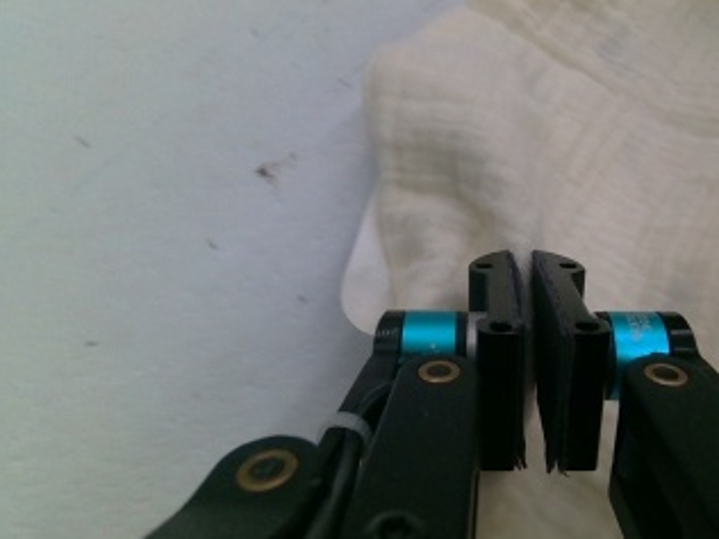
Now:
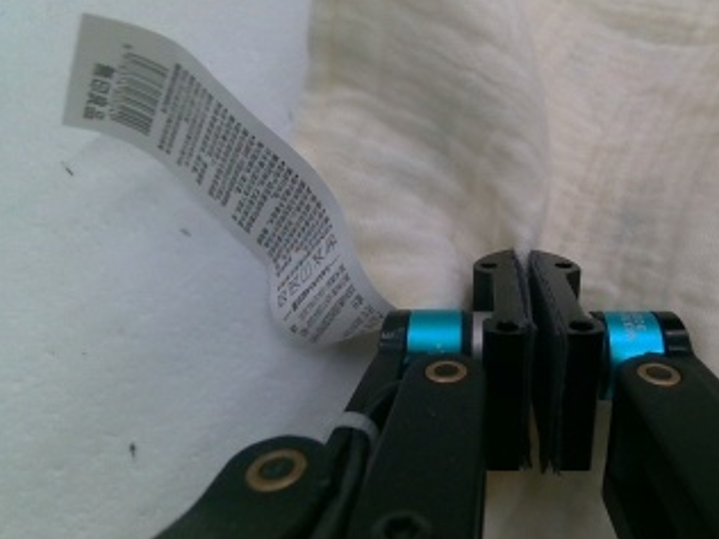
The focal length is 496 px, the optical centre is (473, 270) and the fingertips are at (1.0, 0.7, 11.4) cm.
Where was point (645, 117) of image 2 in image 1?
[690, 204]
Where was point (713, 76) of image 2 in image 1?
out of view
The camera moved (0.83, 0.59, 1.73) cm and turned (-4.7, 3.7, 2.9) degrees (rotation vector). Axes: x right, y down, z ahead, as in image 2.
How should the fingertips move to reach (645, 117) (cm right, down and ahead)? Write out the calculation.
Match in image 1: (690, 204)
Lens distortion: small
With the camera's turn undone = (690, 204) rotated by (4.7, -3.7, -2.9) degrees = (651, 154)
Disparity in y = 154 - 117 = 37 px
Pixels from centre = 154 - 270 = -116 px
Depth = (focal length * move down - pixels from centre * move ahead) / disparity = (496 * 0.59 - (-116) * 1.73) / 37 = (292.64 - (-200.68)) / 37 = 493.32 / 37 = 13.3 cm
Right of the camera = (x - centre x) * depth / focal length = (645 - 473) * 13.3 / 496 = 4.6 cm
Down from the camera = (y - centre y) * depth / focal length = (117 - 270) * 13.3 / 496 = -4.1 cm
From the fingertips = (right, down, depth) - fingertips = (4.6, -4.1, 13.3) - (1.0, 0.7, 11.4) = (3.6, -4.8, 1.9) cm
Would closing now pinch that exact spot? no
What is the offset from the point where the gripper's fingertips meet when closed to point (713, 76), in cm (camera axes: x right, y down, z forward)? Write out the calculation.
Match in image 1: out of view, so can't triangulate
Depth by eye: about 14.0 cm
Right of the camera = (x - centre x) * depth / focal length = (713 - 473) * 14.0 / 496 = 6.8 cm
Down from the camera = (y - centre y) * depth / focal length = (76 - 270) * 14.0 / 496 = -5.5 cm
From the fingertips = (right, down, depth) - fingertips = (6.8, -5.5, 14.0) - (1.0, 0.7, 11.4) = (5.8, -6.2, 2.6) cm
Would closing now pinch that exact spot? no
